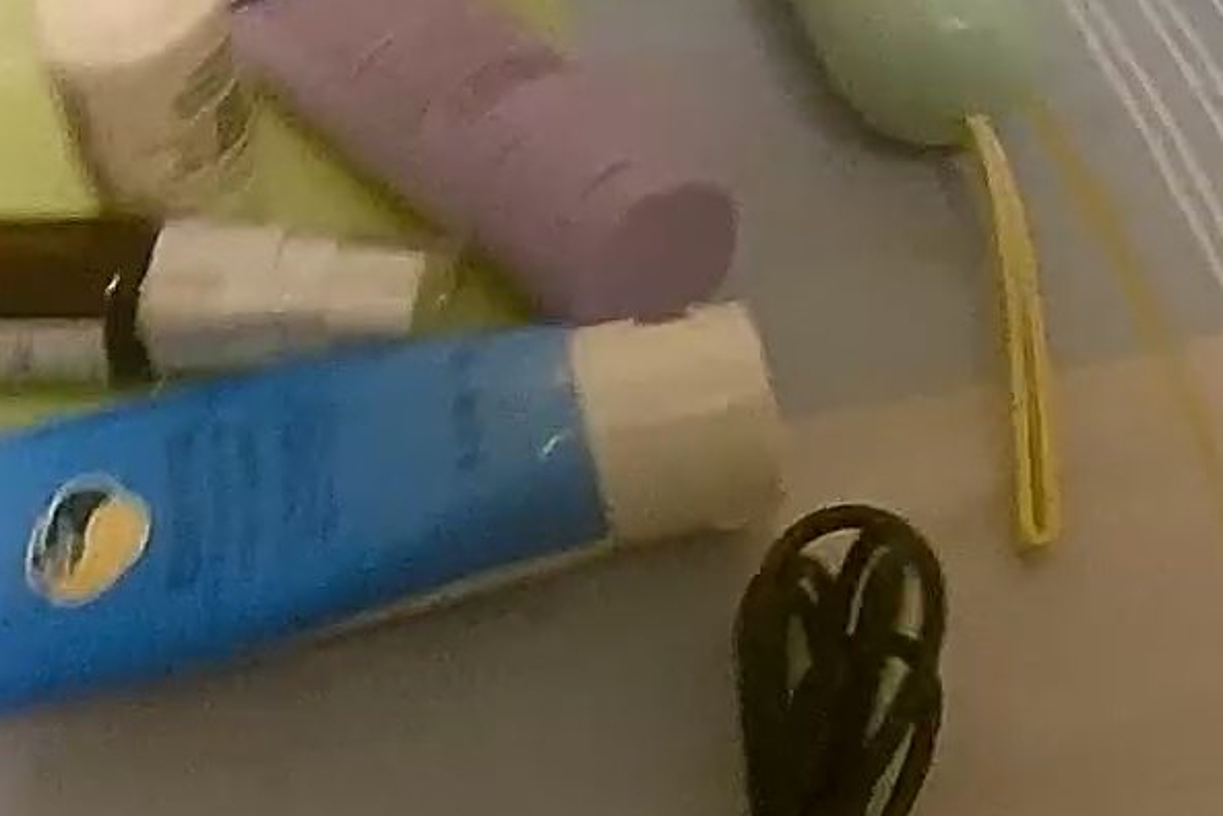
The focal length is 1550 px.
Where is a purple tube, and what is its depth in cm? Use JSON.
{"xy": [521, 149], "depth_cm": 19.7}
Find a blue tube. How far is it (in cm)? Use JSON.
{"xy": [166, 531], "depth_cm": 18.5}
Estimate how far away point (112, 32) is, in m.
0.176
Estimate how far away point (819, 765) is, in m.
0.165
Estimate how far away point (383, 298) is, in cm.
19.2
